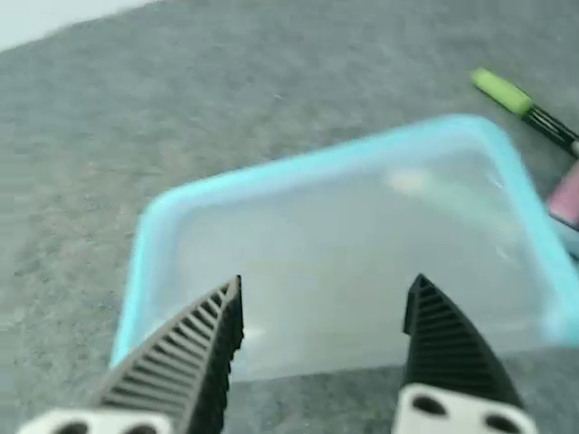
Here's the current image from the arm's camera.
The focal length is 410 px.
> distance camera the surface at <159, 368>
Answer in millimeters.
Close to 87 millimeters.
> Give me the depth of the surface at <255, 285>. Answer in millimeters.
I'd estimate 225 millimeters.
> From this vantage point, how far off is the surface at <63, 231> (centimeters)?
The depth is 26.1 centimeters.
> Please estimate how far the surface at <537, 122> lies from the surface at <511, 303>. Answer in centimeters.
Around 10.4 centimeters.
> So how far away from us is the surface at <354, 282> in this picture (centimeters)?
That's 21.5 centimeters.
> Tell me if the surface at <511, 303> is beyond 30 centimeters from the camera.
no
